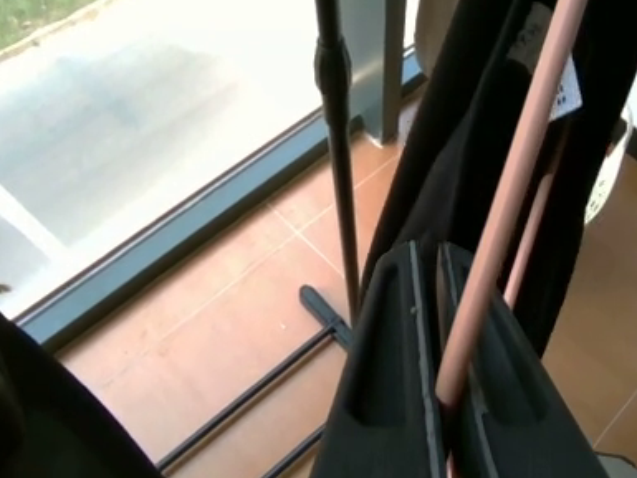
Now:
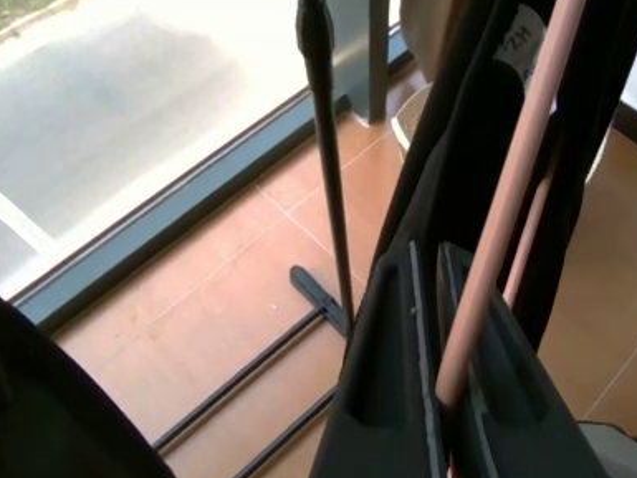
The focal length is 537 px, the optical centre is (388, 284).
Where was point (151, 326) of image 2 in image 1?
[160, 342]
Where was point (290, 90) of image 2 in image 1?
[305, 108]
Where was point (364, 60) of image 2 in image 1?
[379, 80]
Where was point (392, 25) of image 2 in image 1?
[407, 47]
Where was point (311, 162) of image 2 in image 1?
[324, 181]
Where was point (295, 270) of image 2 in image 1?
[304, 289]
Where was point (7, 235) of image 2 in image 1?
[20, 242]
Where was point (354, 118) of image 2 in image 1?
[368, 138]
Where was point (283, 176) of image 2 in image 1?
[296, 194]
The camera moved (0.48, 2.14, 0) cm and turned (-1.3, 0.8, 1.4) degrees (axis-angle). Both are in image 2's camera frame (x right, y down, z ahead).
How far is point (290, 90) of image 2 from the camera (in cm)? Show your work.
Match in image 1: (305, 108)
Lens distortion: small
Without the rotation = (305, 108) rotated by (1.3, -0.8, -1.4) degrees = (292, 96)
Disparity in y = 96 - 90 = 6 px, too small to triangulate
Depth by eye ≈ 142.6 cm
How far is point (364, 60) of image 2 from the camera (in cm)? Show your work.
Match in image 1: (379, 80)
Lens distortion: small
Without the rotation = (379, 80) rotated by (1.3, -0.8, -1.4) degrees = (366, 66)
Disparity in y = 66 - 60 = 6 px, too small to triangulate
Depth by eye ≈ 127.7 cm
